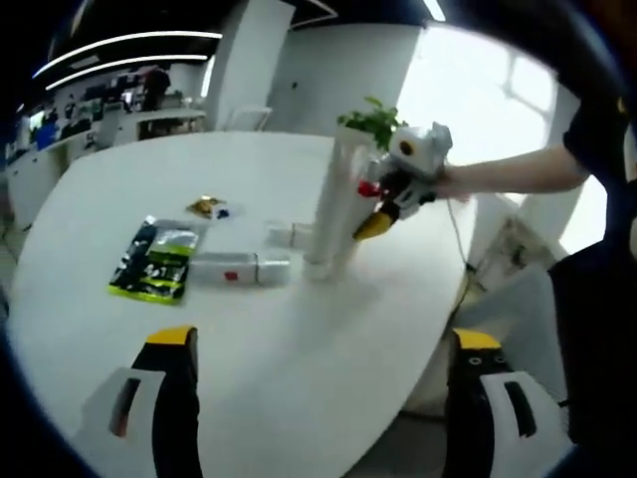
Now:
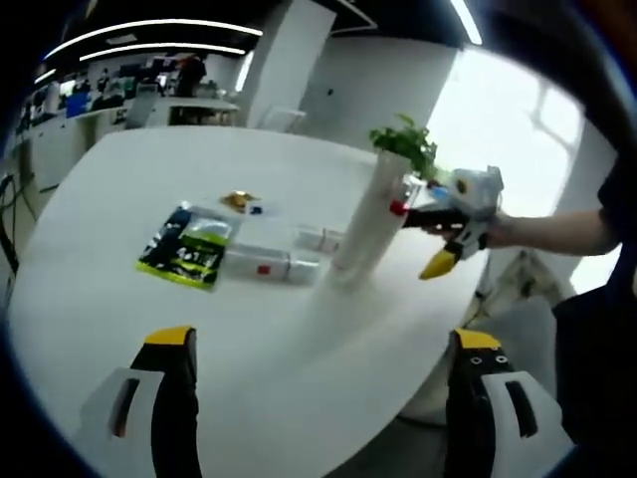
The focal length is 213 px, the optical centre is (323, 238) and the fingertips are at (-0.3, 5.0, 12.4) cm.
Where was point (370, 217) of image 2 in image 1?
[335, 202]
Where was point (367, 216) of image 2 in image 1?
[332, 202]
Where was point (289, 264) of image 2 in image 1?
[257, 267]
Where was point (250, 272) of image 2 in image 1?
[218, 280]
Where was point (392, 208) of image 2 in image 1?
[360, 190]
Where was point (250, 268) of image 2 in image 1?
[217, 276]
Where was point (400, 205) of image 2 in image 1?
[371, 186]
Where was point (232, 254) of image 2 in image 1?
[197, 264]
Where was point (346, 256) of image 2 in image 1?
[318, 248]
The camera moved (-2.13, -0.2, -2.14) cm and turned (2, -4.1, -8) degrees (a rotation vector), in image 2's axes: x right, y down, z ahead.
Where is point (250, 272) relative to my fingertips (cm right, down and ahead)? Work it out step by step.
Same point in image 1: (218, 280)
Lens distortion: too large to triangulate
Depth ≈ 25.4 cm
Right of the camera ≈ -9.2 cm
Down from the camera ≈ 4.3 cm
Offset = (right, down, depth) - fingertips = (-9.2, 4.3, 25.4) - (-0.3, 5.0, 12.4) = (-8.9, -0.7, 13.0) cm
Between the fingers? no
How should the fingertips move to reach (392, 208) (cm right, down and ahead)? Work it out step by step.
Same point in image 1: (360, 190)
Lens distortion: too large to triangulate
Depth ≈ 25.3 cm
Right of the camera ≈ 8.6 cm
Down from the camera ≈ -3.7 cm
Offset = (right, down, depth) - fingertips = (8.6, -3.7, 25.3) - (-0.3, 5.0, 12.4) = (8.9, -8.7, 12.9) cm
Between the fingers? no
